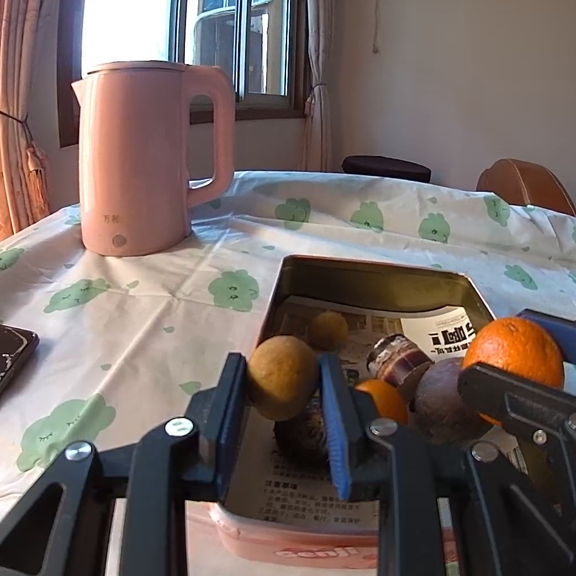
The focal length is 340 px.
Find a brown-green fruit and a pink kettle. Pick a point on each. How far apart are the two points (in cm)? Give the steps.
Brown-green fruit: pixel (284, 367), depth: about 10.6 cm
Pink kettle: pixel (136, 193), depth: about 32.8 cm
Offset across the image: about 19.5 cm
Depth offset = 32.8 - 10.6 = 22.2 cm
Total distance = sqrt(offset across the image^2 + depth offset^2) = sqrt(19.5^2 + 22.2^2) = 29.5 cm
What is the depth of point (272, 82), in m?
2.018
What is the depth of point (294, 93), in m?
2.104
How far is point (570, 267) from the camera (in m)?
0.374
